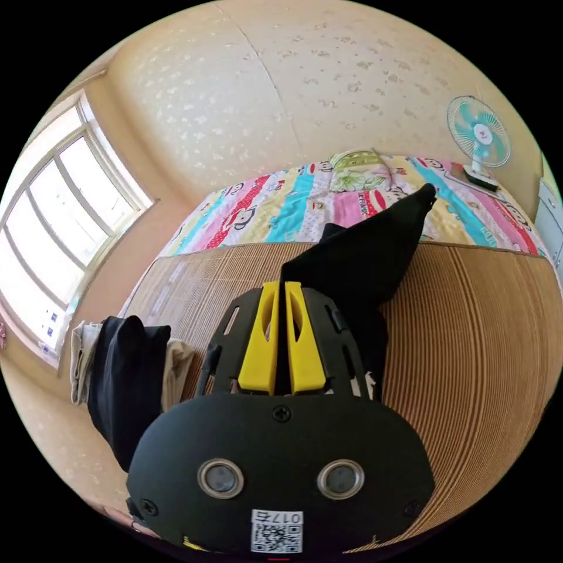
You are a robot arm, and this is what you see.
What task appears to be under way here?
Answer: The gripper seems to be handling or folding a dark garment on the bed.
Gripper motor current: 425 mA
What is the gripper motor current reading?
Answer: The gripper motor current is 425 mA.
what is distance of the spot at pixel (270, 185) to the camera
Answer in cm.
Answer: About 78.9cm from the camera.
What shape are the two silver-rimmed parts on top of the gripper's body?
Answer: They are round.
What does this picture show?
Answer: A black gripper with yellow fingers holds a piece of black fabric over a bed with a brown striped mat, with folded clothes on the left, a colourful bedspread, a window and a fan around it.
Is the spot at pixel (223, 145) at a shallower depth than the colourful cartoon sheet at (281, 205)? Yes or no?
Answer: No
